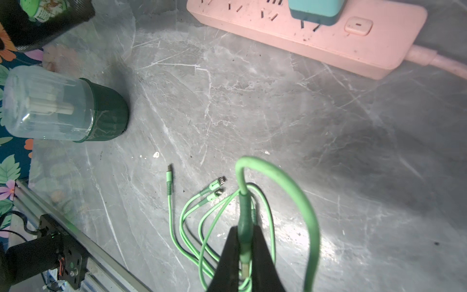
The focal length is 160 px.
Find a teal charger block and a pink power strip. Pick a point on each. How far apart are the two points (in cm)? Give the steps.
Teal charger block: pixel (318, 11), depth ≈ 12.6 cm
Pink power strip: pixel (365, 45), depth ≈ 12.3 cm
Offset in the image plane ≈ 4.3 cm
Depth offset = 12.6 - 12.3 = 0.3 cm
Straight-line distance = √(offset in the image plane² + depth offset²) = √(4.3² + 0.3²) = 4.3 cm
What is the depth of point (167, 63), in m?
0.25
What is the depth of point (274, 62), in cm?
18.2
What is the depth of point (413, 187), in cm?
13.3
